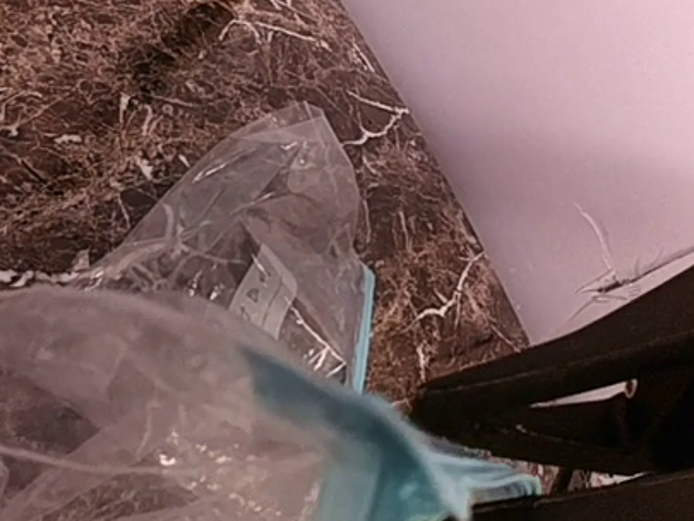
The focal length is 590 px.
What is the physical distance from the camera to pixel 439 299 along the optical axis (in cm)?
49.4

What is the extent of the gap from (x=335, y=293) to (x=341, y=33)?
1.100ft

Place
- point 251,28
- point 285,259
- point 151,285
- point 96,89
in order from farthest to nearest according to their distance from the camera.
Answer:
point 251,28, point 285,259, point 96,89, point 151,285

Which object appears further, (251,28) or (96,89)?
(251,28)

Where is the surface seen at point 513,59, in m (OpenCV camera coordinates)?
(0.192, -0.229, 0.630)

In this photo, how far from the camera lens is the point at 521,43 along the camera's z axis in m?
0.621

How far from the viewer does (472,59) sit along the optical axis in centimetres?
65.4

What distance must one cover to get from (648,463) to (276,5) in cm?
49.3

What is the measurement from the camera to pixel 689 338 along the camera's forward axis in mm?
101

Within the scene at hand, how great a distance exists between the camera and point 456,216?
1.979 ft

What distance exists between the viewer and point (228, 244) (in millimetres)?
318

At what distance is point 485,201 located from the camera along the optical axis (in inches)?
26.86

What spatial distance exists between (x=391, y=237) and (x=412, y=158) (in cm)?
13.5

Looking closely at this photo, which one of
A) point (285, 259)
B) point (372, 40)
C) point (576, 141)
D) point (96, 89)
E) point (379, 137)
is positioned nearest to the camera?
point (96, 89)

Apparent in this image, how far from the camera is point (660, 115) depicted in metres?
0.563

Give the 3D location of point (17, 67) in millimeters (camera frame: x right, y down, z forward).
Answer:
(-168, -101, 259)

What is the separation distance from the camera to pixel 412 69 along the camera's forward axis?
2.273 ft

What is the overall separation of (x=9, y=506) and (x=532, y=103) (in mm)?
624

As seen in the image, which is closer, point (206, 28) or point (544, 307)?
point (206, 28)

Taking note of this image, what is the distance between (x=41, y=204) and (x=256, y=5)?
313 millimetres

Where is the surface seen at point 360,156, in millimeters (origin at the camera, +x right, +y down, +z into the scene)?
(12, -87, 492)

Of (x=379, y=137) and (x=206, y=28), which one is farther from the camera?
(x=379, y=137)

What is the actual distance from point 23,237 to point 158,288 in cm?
7.1
